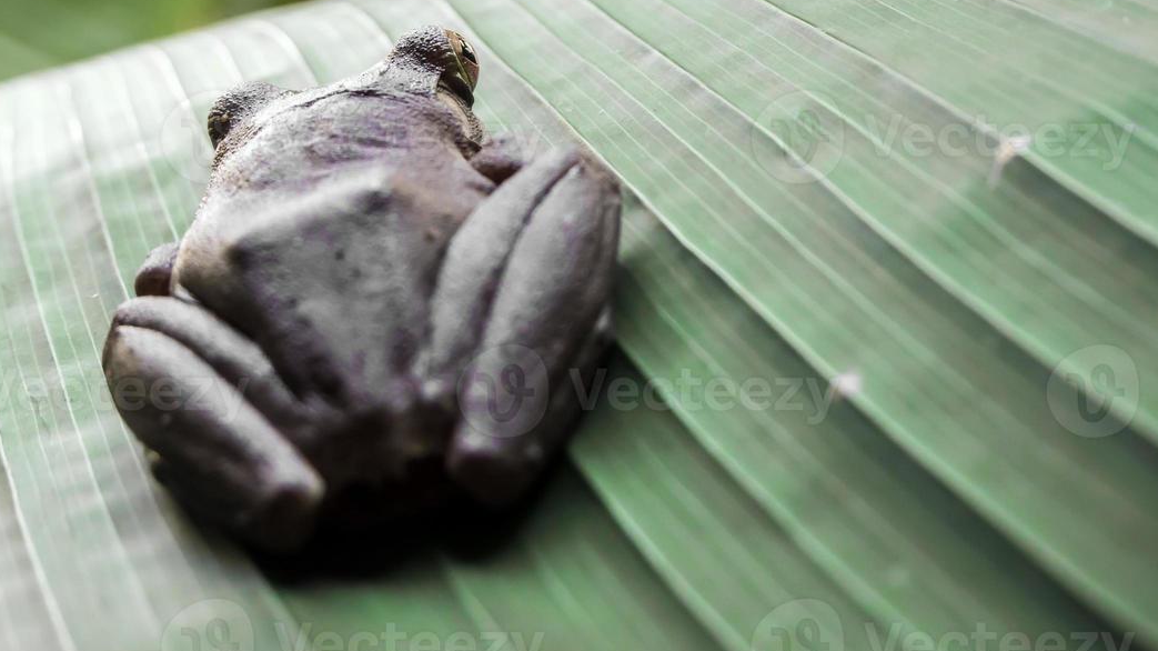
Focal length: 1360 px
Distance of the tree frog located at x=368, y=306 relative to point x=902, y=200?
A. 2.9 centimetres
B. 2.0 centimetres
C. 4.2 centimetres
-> C
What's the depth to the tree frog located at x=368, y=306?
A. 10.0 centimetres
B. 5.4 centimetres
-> A
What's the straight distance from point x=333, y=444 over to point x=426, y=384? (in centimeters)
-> 0.8 centimetres
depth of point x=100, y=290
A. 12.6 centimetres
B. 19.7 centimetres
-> A
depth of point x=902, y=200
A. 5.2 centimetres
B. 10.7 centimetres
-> B
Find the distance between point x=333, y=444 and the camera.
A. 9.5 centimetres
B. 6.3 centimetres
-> A
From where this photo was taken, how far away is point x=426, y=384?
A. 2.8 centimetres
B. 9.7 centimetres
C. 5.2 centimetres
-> B
